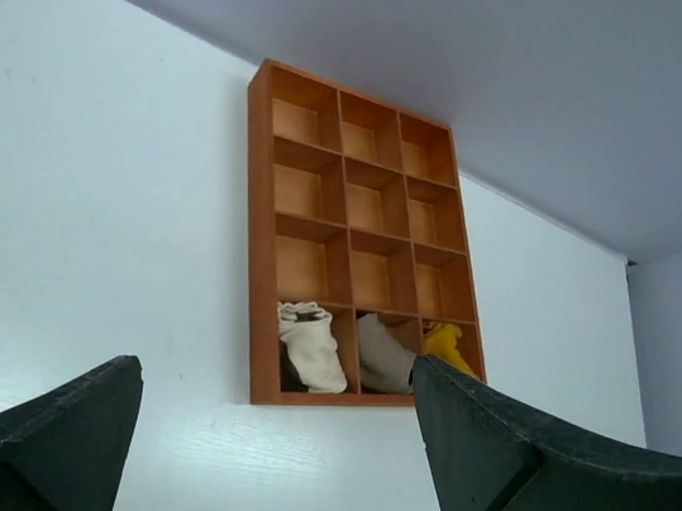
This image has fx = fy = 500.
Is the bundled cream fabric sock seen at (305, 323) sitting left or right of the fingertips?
right
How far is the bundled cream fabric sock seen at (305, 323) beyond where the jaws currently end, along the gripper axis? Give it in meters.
0.175 m
